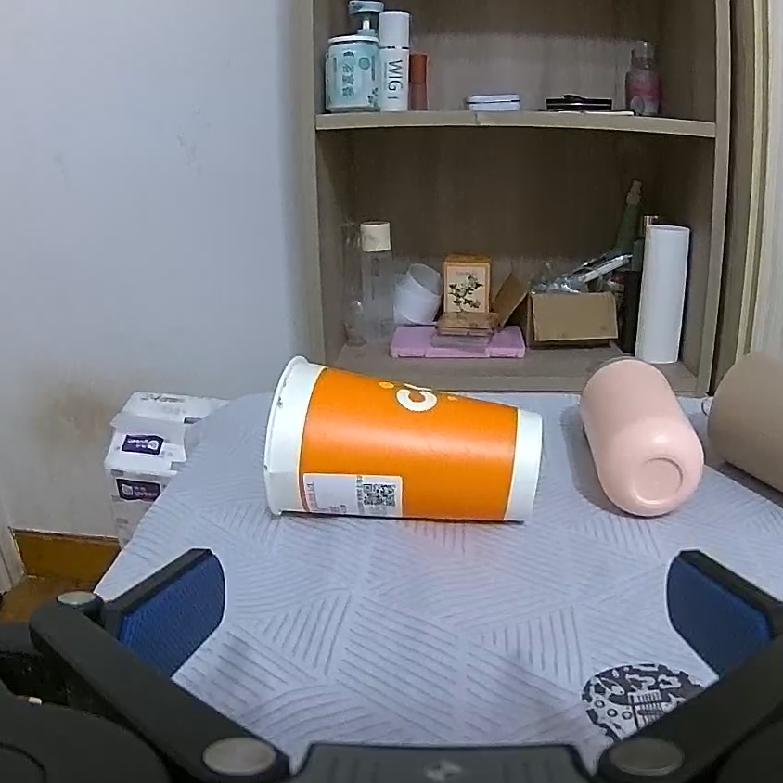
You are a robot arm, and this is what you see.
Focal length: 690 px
1. Which object has less sideways clearance from the picture's right border, the pink cup @ column 643, row 443 or the orange paper cup @ column 349, row 443?
(a) the orange paper cup
(b) the pink cup
b
2. If a plate must go to the right of both the orange paper cup @ column 349, row 443 and the pink cup @ column 643, row 443 in the image, which one must it go beside, the orange paper cup @ column 349, row 443 or the pink cup @ column 643, row 443?
(a) the orange paper cup
(b) the pink cup
b
